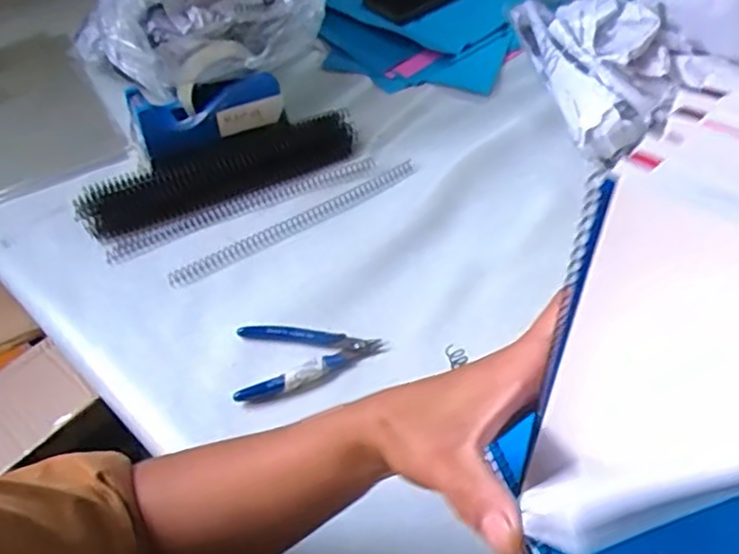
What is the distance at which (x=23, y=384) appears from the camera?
27.06 inches

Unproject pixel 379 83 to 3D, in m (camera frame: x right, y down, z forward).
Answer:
(0.012, -0.234, 0.815)

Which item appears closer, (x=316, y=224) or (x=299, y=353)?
(x=299, y=353)

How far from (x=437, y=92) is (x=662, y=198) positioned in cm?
68.8

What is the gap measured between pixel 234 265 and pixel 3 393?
0.912 feet

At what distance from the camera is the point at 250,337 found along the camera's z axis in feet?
1.895

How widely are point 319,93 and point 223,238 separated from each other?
0.802ft

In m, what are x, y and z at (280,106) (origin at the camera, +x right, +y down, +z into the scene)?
(-0.096, -0.183, 0.725)

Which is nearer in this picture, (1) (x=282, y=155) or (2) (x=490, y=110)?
(1) (x=282, y=155)

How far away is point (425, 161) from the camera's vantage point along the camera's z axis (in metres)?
0.725

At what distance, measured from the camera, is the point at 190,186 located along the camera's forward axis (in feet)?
2.261

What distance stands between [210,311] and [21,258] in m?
0.209

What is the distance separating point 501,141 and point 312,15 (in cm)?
24.4

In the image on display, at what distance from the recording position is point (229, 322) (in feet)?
1.925

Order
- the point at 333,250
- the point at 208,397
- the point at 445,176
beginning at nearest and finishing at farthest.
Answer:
the point at 208,397, the point at 333,250, the point at 445,176

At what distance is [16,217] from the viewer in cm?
67.5

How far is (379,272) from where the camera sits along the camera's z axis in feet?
2.073

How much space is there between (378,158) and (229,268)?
203 mm

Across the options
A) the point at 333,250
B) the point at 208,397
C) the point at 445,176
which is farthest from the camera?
the point at 445,176

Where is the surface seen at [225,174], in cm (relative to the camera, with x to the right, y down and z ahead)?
(-14.8, -10.5, 69.1)

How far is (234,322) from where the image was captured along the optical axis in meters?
0.585

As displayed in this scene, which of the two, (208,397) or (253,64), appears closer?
(208,397)

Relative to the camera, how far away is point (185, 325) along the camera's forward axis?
0.593m
